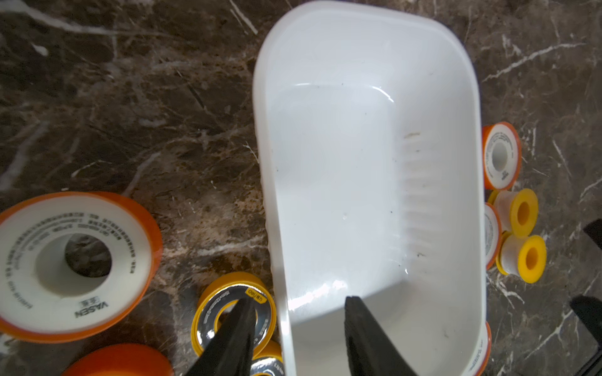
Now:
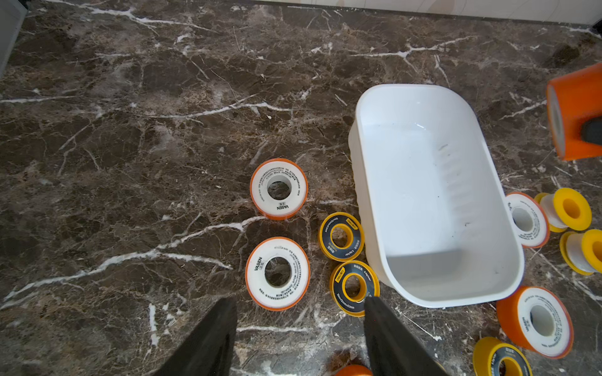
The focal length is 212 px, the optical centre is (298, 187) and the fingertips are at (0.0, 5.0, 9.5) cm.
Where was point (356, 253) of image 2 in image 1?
[263, 341]
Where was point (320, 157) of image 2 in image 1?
[197, 159]
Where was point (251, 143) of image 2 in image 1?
out of view
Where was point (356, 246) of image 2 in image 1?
[263, 330]
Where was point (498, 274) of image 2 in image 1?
[448, 340]
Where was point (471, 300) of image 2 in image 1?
out of view
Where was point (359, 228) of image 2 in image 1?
[268, 299]
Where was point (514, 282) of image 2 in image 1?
[471, 358]
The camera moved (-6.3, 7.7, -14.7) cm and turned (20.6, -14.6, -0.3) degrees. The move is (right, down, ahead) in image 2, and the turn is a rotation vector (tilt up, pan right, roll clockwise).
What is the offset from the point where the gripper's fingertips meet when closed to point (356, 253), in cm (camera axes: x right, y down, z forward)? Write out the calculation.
Same point in image 1: (263, 341)
Lens distortion: small
Corrected for the turn = (263, 341) rotated by (-20.6, 14.6, 0.3) degrees = (313, 504)
Shift in y = 504 - 253 = 251 px
Pixels from centre = 504 - 187 = 317 px
Depth = (focal length × move down - pixels from centre × move ahead) / shift = (212 × 7.7 - 317 × (-14.7)) / 251 = (1632.4 - (-4659.9)) / 251 = 6292.3 / 251 = 25.1 cm
Right of the camera ≈ 6.9 cm
Down from the camera ≈ 7.3 cm
From the fingertips = (right, down, depth) - fingertips = (6.9, 7.3, 25.1) - (0.0, 5.0, 9.5) = (6.9, 2.3, 15.6) cm
Between the fingers? no
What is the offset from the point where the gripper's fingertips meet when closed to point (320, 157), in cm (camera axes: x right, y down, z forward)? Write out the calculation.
Same point in image 1: (197, 159)
Lens distortion: small
Corrected for the turn = (197, 159) rotated by (-20.6, 14.6, 0.3) degrees = (257, 235)
Shift in y = 235 - 157 = 78 px
Pixels from centre = 235 - 187 = 48 px
Depth = (focal length × move down - pixels from centre × move ahead) / shift = (212 × 7.7 - 48 × (-14.7)) / 78 = (1632.4 - (-705.6)) / 78 = 2338 / 78 = 30.0 cm
Right of the camera ≈ 3.1 cm
Down from the camera ≈ -4.0 cm
From the fingertips = (right, down, depth) - fingertips = (3.1, -4.0, 30.0) - (0.0, 5.0, 9.5) = (3.1, -9.0, 20.5) cm
Between the fingers? no
